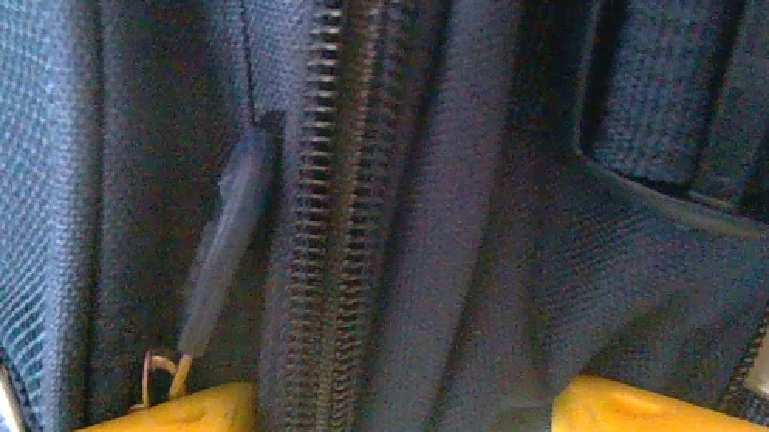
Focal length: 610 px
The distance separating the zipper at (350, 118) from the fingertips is 0.049 m.
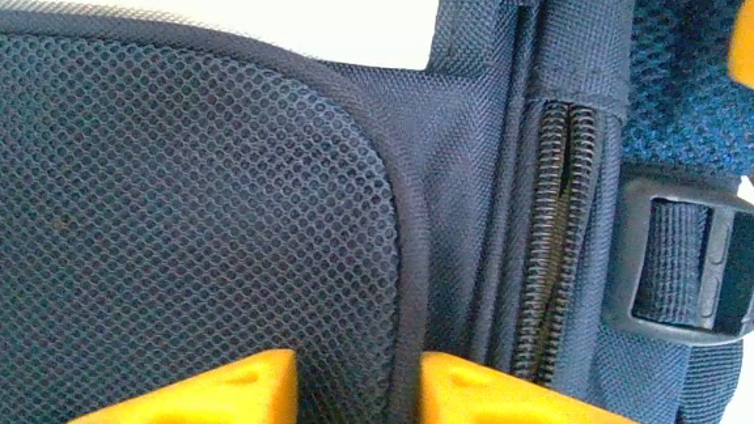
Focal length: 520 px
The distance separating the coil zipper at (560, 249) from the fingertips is 0.047 m.
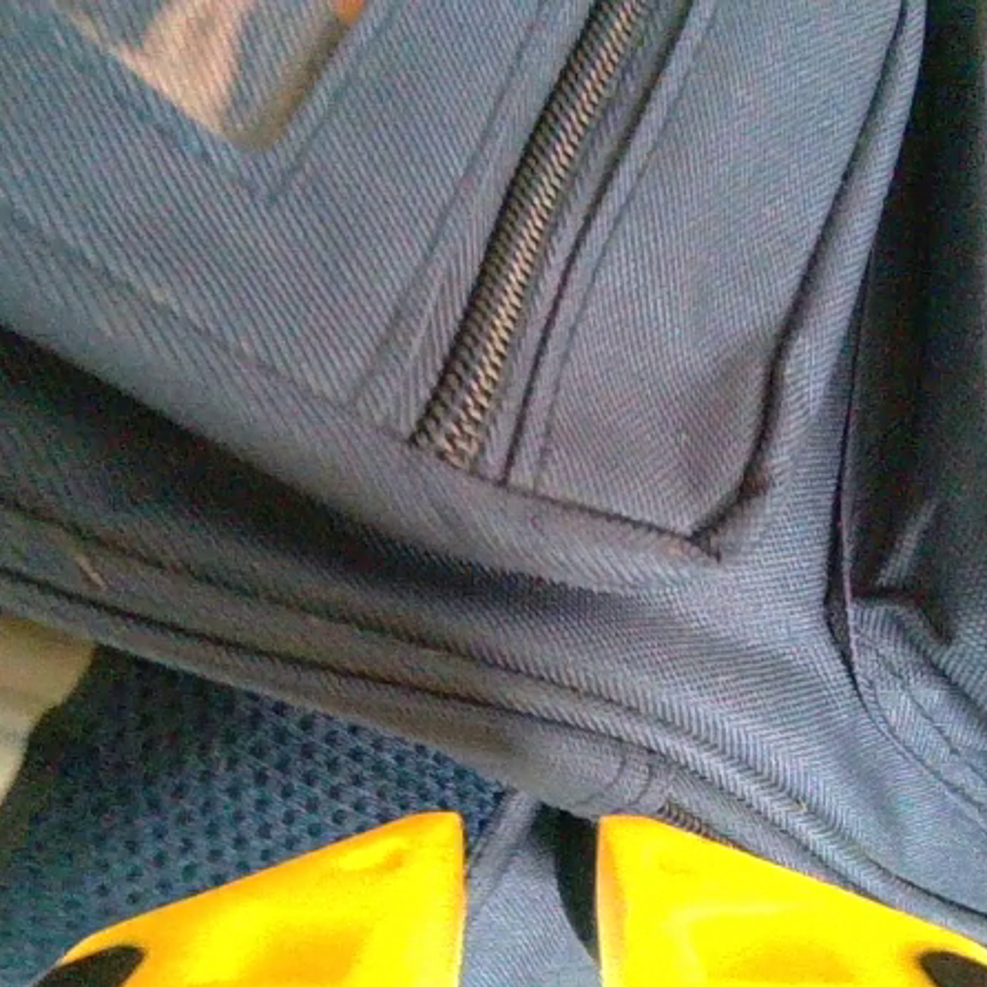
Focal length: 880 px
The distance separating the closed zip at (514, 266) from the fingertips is 0.066 m.
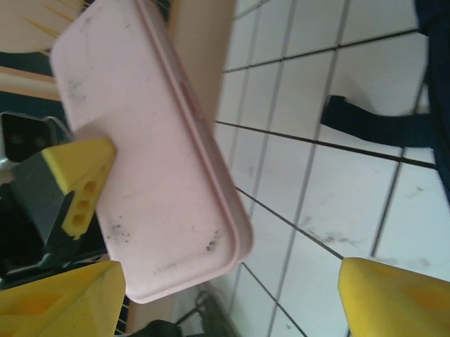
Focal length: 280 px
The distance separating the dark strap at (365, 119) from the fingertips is 0.209 m.
